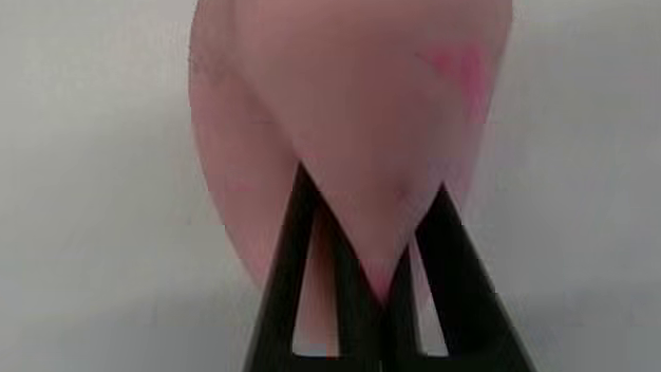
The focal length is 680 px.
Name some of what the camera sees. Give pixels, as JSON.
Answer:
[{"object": "soft pink fruit", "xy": [356, 51]}]

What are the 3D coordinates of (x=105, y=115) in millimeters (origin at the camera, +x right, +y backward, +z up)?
(-50, -149, 16)

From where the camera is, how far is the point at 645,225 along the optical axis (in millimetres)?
160

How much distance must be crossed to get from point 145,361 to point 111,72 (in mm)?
66

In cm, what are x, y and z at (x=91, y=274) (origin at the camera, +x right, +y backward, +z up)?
(-5.5, -15.2, -2.0)

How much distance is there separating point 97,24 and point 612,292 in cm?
13.1

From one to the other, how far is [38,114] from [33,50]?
0.014m

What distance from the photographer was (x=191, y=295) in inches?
6.08

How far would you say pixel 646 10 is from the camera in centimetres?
15.4

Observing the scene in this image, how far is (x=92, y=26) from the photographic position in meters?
0.147

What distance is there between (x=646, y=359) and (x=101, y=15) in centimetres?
14.7

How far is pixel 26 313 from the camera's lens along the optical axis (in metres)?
0.152

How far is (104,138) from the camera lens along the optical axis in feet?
0.490

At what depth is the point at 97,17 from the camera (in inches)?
5.77

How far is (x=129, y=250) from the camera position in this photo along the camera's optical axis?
0.152 metres
